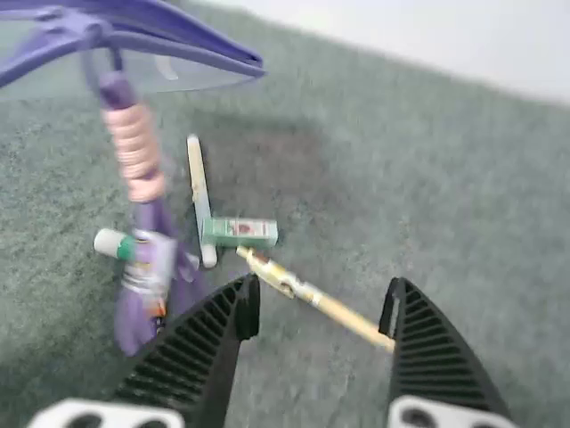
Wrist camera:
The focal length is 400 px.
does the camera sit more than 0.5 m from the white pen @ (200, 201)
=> nope
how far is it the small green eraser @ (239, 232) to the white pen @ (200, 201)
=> 0.055 m
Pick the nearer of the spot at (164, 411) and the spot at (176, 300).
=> the spot at (164, 411)
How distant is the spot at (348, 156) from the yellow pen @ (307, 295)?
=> 0.157 m
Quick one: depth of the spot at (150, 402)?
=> 0.078 m
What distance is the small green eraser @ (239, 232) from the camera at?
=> 0.315 m
